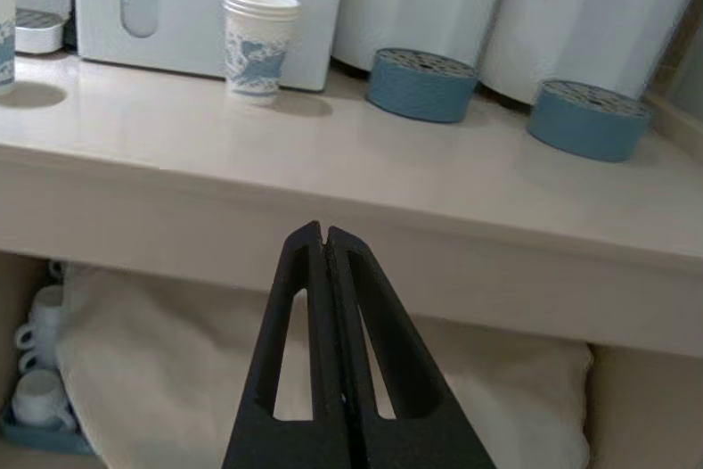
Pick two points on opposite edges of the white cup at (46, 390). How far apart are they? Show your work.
Real size ≈ 7.6 cm
Opposite edges: (42, 427), (49, 370)
Apparent size = √((49 - 42)² + (427 - 370)²) = 57 px
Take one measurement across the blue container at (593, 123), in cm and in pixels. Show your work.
Real size ≈ 11.1 cm
Opposite edges: (535, 103), (639, 139)
Apparent size = √((639 - 535)² + (139 - 103)²) = 110 px
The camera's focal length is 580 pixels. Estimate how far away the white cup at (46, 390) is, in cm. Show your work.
Distance from the camera = focal length × real size / apparent size = 580 × 7.6 / 57 = 77.3 cm
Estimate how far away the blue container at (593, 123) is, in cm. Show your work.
Distance from the camera = focal length × real size / apparent size = 580 × 11.1 / 110 = 58.5 cm
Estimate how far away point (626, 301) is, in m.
0.489
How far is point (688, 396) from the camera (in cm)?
62.2
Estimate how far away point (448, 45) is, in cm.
70.6
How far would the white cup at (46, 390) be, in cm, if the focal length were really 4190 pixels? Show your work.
Distance from the camera = focal length × real size / apparent size = 4190 × 7.6 / 57 = 558.7 cm
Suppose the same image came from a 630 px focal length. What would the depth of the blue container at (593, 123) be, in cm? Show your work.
Distance from the camera = focal length × real size / apparent size = 630 × 11.1 / 110 = 63.6 cm
